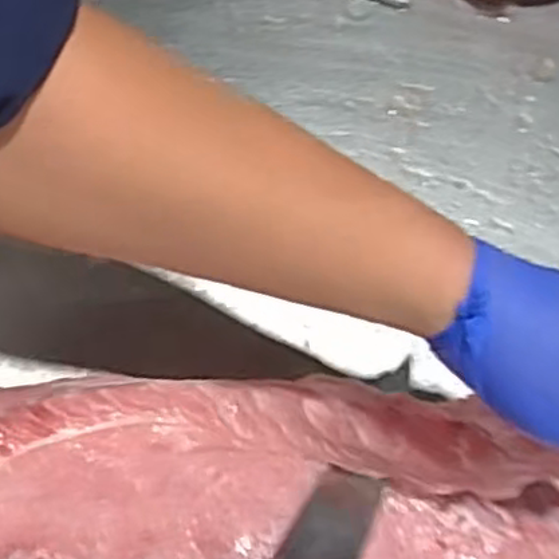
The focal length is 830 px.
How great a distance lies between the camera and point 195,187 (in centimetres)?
30.0

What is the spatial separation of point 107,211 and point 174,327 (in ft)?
0.802

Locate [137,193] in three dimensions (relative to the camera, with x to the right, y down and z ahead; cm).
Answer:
(-5.2, -3.2, 30.0)

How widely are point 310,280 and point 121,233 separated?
0.243 feet

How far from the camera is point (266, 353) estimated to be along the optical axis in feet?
1.753

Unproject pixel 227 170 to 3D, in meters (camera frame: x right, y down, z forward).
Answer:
(-0.019, -0.040, 0.299)

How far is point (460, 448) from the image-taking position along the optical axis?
0.392 metres

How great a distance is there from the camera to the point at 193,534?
0.446 meters

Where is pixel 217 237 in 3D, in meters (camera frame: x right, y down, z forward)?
(-0.023, -0.016, 0.312)

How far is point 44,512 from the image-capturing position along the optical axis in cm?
44.6

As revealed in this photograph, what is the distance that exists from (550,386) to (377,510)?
0.529 feet

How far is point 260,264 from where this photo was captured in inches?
12.61

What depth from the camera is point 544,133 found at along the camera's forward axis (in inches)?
24.38

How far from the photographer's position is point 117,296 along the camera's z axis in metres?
0.548

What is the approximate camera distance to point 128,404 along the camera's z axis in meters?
0.459

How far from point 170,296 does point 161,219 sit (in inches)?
9.63
